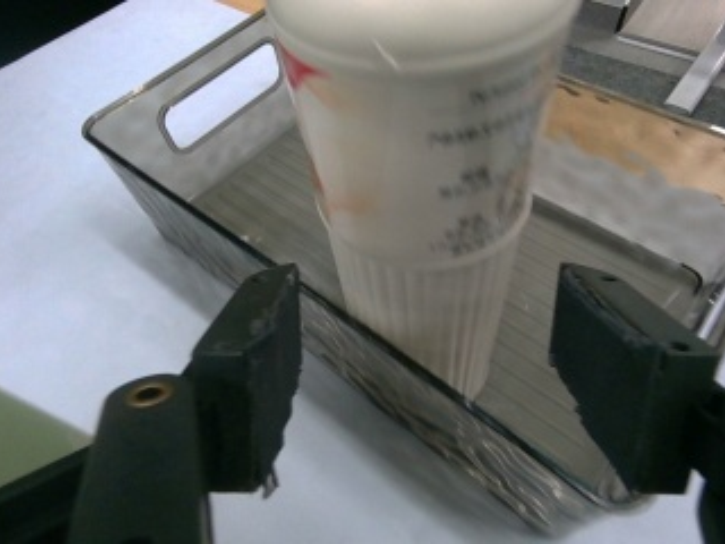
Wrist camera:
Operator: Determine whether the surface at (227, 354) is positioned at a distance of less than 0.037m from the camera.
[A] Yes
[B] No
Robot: [B]
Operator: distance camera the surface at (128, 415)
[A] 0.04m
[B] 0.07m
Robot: [B]
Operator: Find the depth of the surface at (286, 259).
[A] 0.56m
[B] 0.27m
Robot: [B]
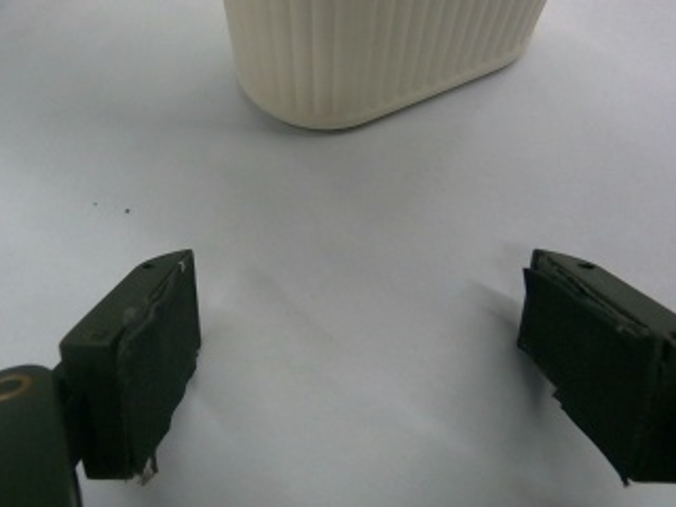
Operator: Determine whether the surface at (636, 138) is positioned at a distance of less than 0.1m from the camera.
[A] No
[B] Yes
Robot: [A]
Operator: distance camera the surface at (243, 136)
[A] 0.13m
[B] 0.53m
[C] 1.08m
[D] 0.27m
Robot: [A]
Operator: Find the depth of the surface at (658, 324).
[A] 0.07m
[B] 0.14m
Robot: [A]
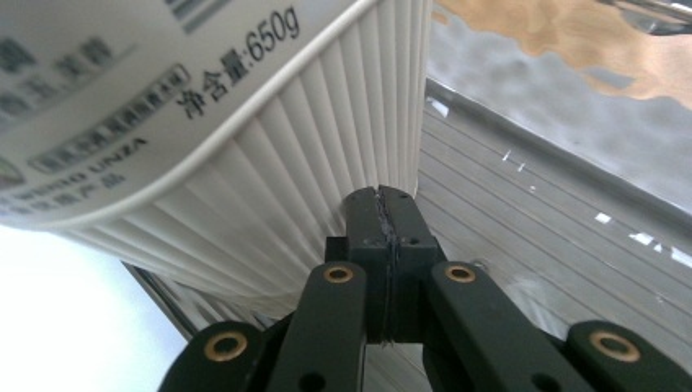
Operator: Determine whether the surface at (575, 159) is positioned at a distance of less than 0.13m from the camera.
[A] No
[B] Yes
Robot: [A]
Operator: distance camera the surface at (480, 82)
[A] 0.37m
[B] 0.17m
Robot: [B]
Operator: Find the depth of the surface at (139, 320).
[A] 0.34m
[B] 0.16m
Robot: [B]
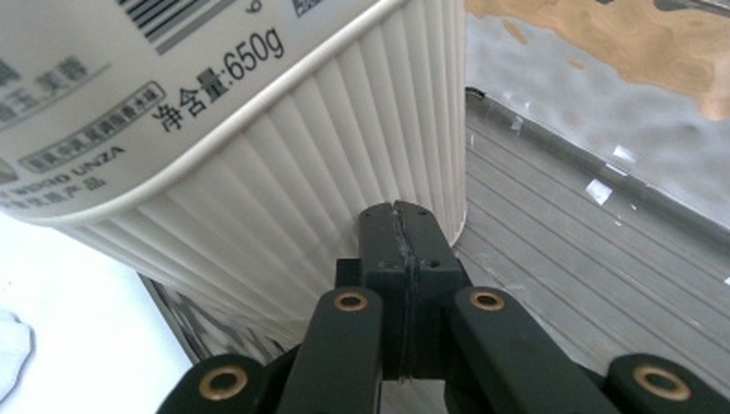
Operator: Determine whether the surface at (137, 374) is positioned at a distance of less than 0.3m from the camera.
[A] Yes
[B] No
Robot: [A]
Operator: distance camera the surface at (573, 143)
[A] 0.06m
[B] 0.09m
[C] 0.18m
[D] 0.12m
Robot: [C]
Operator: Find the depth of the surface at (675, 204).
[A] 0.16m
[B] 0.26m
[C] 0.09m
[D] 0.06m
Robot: [A]
